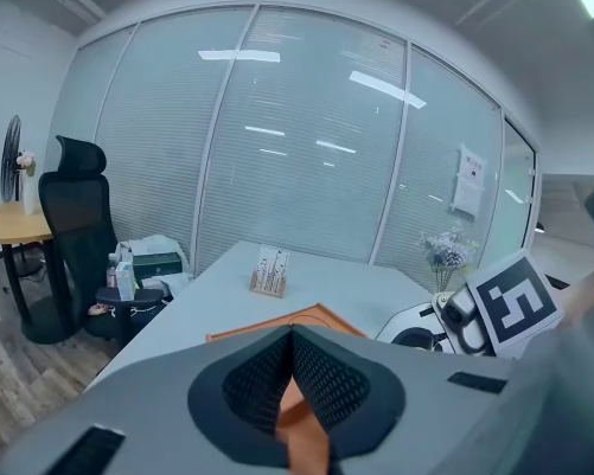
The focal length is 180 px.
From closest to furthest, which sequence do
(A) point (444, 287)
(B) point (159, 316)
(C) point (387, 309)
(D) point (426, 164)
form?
(B) point (159, 316) → (A) point (444, 287) → (C) point (387, 309) → (D) point (426, 164)

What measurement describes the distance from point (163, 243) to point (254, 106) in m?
0.963

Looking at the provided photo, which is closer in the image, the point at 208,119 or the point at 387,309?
the point at 387,309

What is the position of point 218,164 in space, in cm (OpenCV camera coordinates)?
(-44.6, -41.8, 92.6)

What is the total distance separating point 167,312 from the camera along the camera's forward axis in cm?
33.4

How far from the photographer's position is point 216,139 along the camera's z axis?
2.935 ft

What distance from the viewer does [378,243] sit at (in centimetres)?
104.5

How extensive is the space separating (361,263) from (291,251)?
43.5 cm

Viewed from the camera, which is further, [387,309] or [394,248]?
[394,248]

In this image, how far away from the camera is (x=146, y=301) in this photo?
472 millimetres

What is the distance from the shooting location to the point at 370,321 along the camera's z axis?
1.600 feet

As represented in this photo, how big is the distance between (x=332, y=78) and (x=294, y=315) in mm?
1218

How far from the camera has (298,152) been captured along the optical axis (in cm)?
92.6

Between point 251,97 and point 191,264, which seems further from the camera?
point 191,264

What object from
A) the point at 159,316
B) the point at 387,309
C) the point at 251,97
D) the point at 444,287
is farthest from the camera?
the point at 251,97

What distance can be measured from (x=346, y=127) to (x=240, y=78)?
2.299 feet

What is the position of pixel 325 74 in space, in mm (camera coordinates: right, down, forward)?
(171, -967, 825)

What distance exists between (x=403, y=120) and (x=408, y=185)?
414 millimetres

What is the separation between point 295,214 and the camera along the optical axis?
999 mm

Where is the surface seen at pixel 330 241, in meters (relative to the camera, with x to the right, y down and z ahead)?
(0.194, 0.021, 1.037)

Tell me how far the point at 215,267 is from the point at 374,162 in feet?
3.216

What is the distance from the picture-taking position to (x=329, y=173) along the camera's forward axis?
955 millimetres

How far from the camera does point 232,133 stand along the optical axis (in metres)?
0.891
